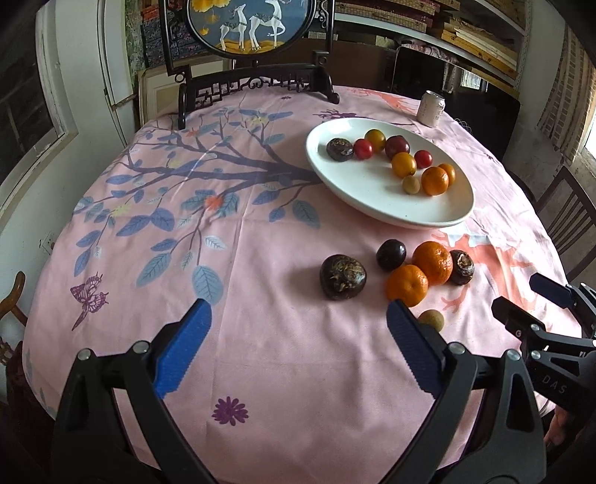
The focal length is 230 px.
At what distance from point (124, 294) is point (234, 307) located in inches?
4.72

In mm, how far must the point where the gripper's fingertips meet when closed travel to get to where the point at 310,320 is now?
60

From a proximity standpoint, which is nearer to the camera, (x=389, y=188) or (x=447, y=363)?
(x=447, y=363)

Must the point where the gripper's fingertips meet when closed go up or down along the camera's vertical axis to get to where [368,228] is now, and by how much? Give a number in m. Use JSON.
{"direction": "up", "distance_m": 0.043}

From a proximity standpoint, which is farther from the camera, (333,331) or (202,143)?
(202,143)

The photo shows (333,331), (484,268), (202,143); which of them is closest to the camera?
(333,331)

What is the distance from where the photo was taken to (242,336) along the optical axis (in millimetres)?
166

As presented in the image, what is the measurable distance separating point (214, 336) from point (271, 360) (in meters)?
0.050

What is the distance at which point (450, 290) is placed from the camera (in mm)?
197

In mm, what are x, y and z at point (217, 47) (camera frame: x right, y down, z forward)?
(-174, -407, 345)

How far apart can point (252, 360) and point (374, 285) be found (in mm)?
126

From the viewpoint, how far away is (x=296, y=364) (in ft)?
0.507

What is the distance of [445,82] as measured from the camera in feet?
5.663

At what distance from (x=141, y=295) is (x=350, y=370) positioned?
198 millimetres

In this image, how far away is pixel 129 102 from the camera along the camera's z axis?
37.15 inches

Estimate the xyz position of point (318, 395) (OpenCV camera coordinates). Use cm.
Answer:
(1.5, 11.7, 13.9)

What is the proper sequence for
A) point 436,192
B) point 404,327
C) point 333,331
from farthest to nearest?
point 436,192 → point 333,331 → point 404,327

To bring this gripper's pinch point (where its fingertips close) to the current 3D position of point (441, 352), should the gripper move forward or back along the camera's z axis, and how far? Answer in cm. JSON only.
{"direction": "back", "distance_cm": 6.5}

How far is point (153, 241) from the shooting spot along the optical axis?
218 millimetres

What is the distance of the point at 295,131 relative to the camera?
1.209 ft

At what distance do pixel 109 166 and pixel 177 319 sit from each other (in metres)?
0.355

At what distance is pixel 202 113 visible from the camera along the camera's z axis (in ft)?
1.436

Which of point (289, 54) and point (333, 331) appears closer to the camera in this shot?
point (333, 331)

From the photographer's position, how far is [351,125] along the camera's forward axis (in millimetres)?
350

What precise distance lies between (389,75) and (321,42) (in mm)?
390

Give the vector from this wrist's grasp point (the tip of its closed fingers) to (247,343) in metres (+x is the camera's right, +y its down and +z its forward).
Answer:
(-0.040, 0.049, 0.033)

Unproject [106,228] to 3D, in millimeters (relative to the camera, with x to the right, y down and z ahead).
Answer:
(-255, -10, 226)
